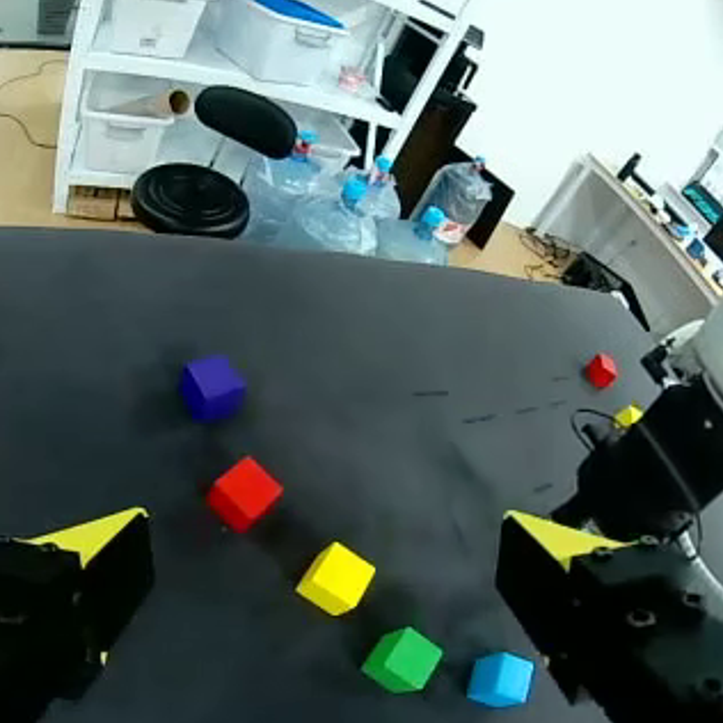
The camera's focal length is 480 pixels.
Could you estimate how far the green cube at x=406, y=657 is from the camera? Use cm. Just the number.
22.6
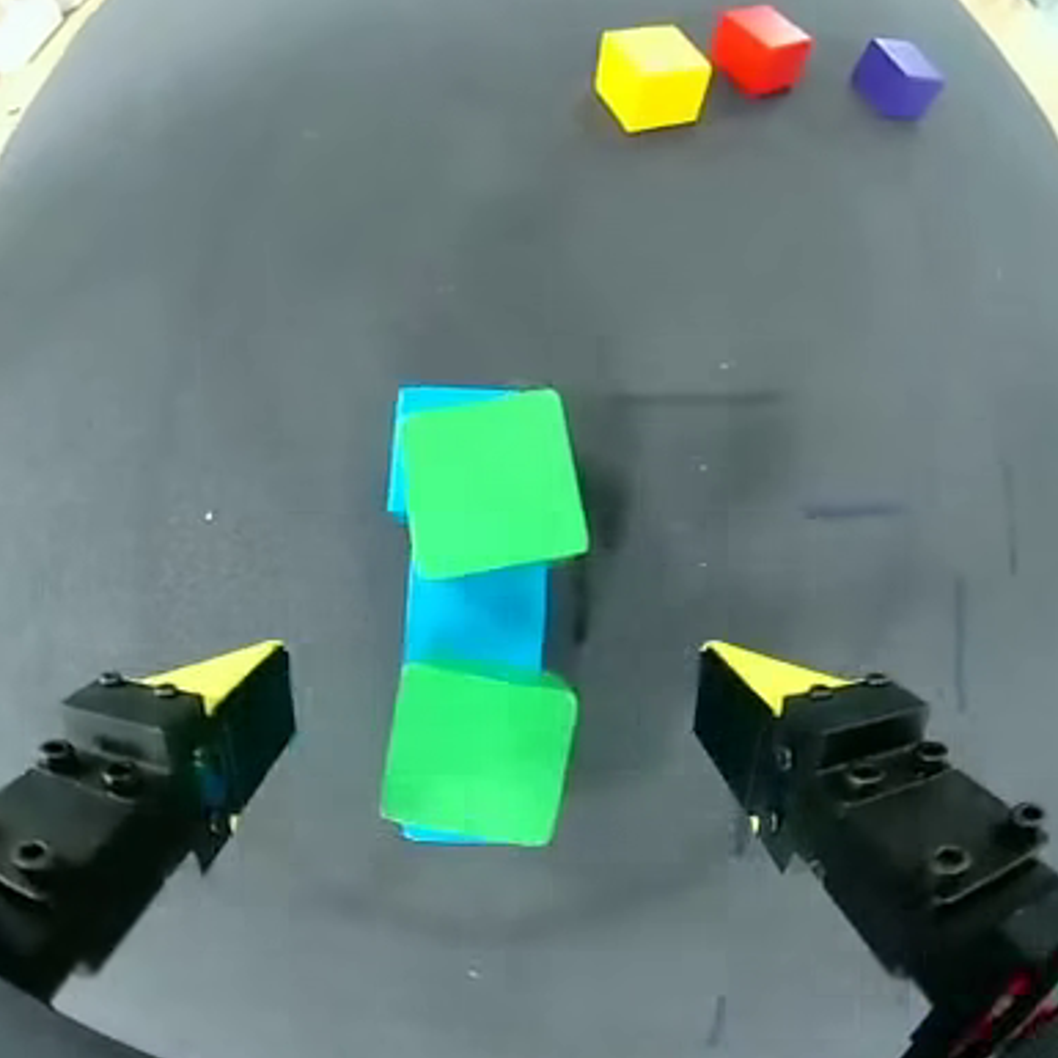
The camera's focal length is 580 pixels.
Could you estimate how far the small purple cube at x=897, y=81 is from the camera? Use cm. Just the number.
18.2
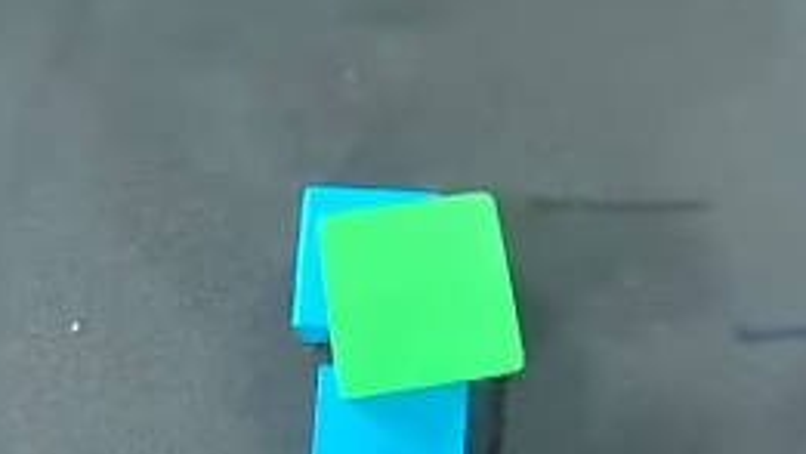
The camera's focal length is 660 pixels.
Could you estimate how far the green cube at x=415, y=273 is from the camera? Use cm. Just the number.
10.3
